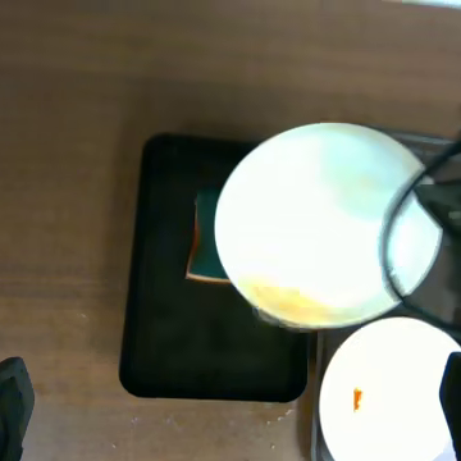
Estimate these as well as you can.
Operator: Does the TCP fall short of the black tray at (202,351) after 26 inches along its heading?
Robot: no
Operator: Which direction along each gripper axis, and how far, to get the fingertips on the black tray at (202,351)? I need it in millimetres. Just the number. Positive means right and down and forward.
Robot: -41, 243, 276
